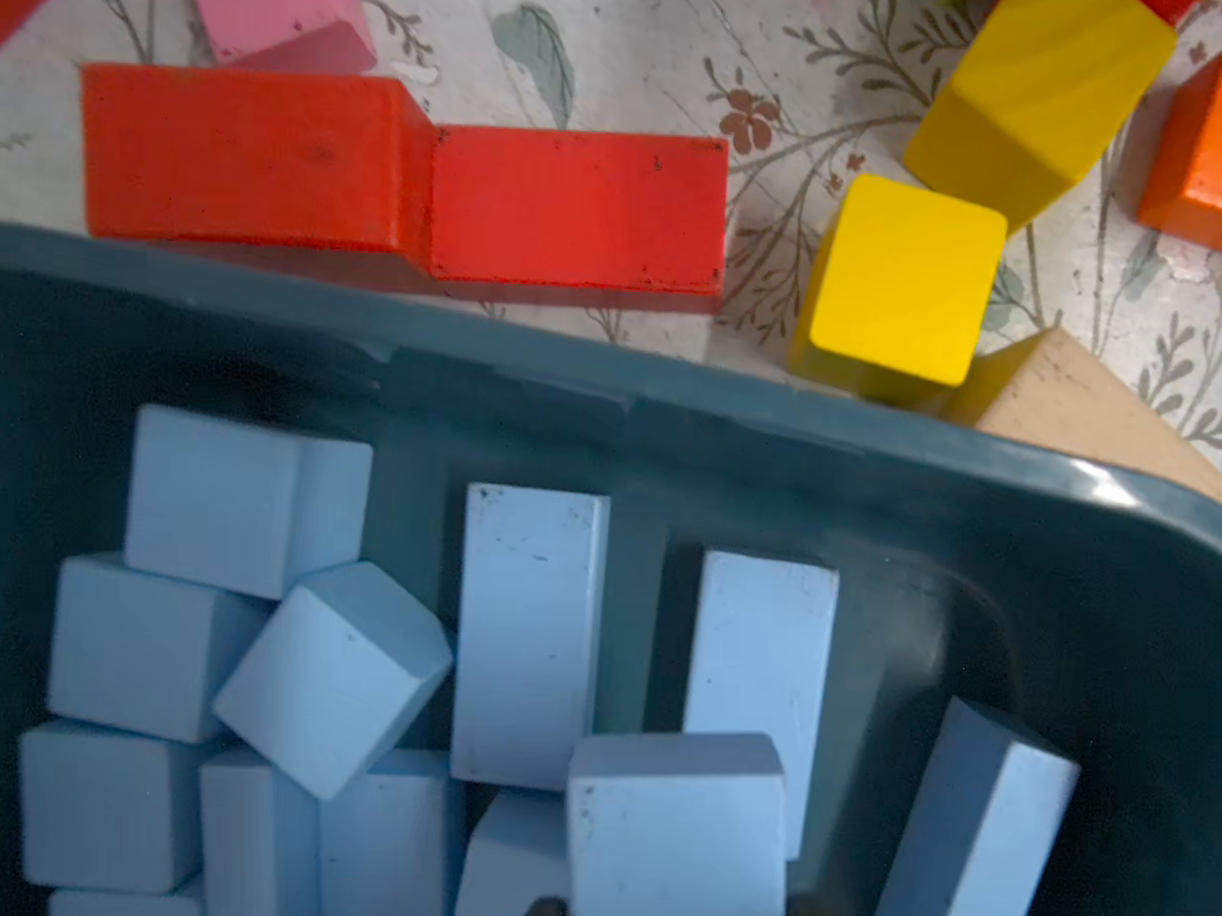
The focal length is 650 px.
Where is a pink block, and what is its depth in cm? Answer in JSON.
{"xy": [287, 22], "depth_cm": 12.8}
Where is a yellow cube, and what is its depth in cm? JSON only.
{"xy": [1063, 62], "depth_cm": 11.5}
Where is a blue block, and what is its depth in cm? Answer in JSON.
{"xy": [997, 787], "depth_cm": 12.8}
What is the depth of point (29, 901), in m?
0.126
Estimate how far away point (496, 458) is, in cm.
14.3
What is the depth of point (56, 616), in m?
0.120
